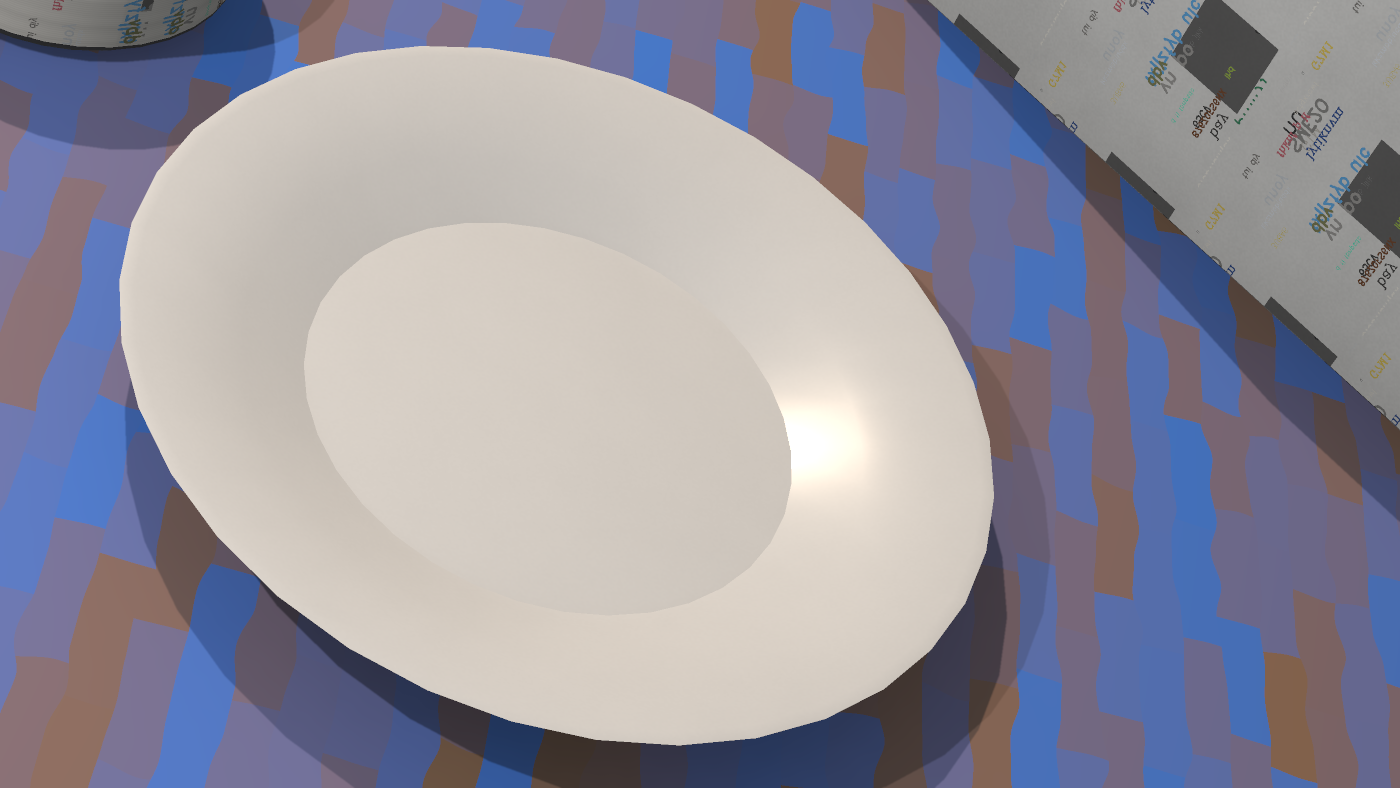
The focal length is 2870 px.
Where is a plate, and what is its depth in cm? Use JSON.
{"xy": [556, 395], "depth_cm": 62.2}
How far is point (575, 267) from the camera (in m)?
0.650
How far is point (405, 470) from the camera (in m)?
0.593
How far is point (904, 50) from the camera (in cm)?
75.3
